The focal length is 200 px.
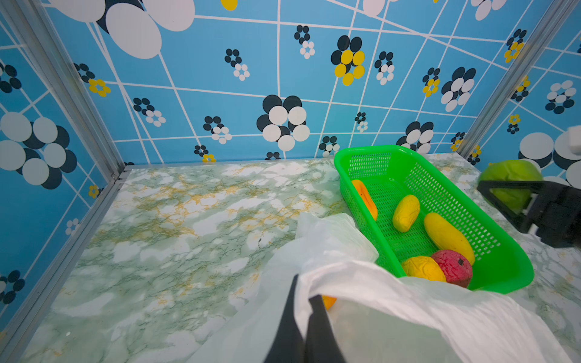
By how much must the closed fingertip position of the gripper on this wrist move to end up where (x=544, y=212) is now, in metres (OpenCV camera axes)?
(0.279, -0.002, 0.140)

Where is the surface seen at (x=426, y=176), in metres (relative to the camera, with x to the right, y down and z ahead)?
(0.327, 0.019, 0.541)

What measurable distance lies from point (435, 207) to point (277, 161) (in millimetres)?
445

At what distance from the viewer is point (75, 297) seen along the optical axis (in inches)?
12.73

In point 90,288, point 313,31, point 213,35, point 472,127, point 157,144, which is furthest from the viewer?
point 472,127

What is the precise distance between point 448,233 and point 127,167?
824 mm

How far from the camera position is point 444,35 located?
550 mm

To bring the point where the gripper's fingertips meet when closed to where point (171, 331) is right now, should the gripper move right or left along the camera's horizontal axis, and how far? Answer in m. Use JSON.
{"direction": "left", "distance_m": 0.197}

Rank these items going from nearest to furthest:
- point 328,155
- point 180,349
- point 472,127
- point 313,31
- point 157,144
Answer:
point 180,349 → point 313,31 → point 157,144 → point 328,155 → point 472,127

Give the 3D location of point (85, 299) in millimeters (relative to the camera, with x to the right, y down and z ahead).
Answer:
(-344, 194, 322)

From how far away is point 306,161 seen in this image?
651 mm

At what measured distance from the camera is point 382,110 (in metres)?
0.654

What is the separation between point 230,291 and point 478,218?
51.2 centimetres

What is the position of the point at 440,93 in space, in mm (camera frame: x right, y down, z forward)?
(443, -227, 657)

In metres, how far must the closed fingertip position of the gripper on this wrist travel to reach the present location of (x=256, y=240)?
0.361

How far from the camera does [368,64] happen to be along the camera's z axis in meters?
0.559

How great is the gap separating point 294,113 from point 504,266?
0.558m

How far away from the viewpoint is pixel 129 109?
49.4cm

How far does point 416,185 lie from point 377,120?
0.231 meters

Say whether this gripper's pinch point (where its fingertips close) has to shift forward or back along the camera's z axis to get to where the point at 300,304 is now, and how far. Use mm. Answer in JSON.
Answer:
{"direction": "back", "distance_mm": 19}

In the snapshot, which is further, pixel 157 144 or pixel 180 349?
pixel 157 144

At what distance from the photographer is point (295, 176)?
59.5 centimetres

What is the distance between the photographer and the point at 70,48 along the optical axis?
40.6 centimetres

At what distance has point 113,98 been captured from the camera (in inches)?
18.58

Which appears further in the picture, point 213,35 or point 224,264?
point 213,35

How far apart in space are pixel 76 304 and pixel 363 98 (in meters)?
0.728

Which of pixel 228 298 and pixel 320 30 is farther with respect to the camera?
pixel 320 30
